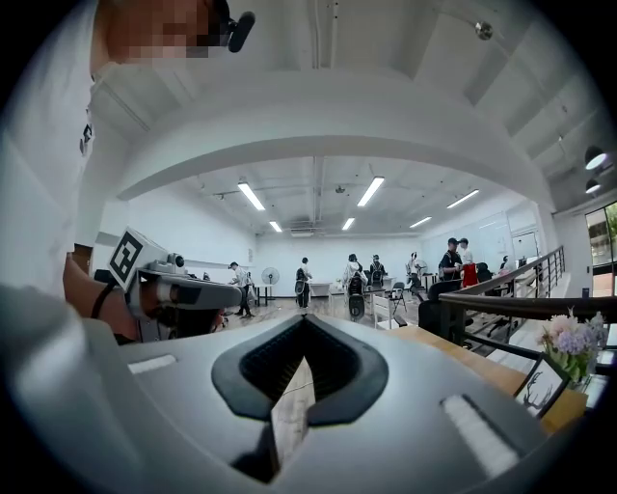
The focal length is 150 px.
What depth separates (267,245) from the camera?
599.2 centimetres

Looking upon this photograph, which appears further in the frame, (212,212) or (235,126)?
(212,212)

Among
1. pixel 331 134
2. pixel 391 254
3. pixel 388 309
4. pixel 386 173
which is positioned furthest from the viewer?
pixel 391 254

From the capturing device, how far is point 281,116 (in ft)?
3.02

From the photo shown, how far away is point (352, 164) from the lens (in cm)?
311.7

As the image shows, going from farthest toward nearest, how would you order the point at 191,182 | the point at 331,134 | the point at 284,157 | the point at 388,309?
the point at 191,182
the point at 388,309
the point at 284,157
the point at 331,134

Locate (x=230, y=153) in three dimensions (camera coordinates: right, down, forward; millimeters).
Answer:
(-627, -738, 979)

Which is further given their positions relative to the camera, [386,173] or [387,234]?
[387,234]

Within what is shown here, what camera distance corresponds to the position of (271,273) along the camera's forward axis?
5825 millimetres

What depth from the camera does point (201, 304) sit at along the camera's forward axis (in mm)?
139

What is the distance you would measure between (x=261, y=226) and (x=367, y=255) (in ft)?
14.74

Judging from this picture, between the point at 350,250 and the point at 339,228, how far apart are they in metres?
0.99

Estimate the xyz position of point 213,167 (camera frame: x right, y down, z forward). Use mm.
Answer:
(-864, -710, 1093)

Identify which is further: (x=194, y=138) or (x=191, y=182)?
(x=191, y=182)

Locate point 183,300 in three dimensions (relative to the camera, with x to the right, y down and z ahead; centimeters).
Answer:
(-14.2, 6.3, 13.0)

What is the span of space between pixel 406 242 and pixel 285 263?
5183 mm

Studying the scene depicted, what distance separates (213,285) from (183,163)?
149.1 cm

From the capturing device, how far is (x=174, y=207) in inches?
96.86

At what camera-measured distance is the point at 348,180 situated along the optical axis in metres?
3.76

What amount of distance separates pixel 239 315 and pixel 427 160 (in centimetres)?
513.4

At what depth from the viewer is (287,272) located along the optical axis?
5.85 metres

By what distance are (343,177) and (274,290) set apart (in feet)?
16.15

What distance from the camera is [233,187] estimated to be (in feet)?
11.24
